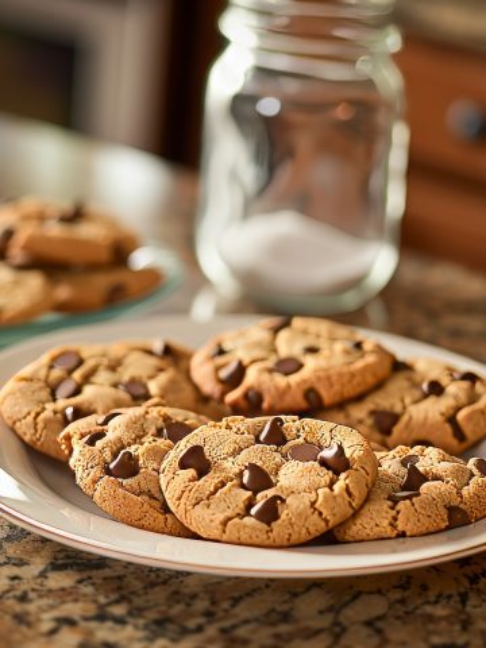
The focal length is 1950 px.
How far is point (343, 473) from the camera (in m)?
0.67
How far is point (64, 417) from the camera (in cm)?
73.9
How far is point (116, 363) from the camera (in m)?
0.79
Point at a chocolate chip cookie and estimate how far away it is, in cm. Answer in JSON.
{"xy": [266, 478], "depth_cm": 67.2}
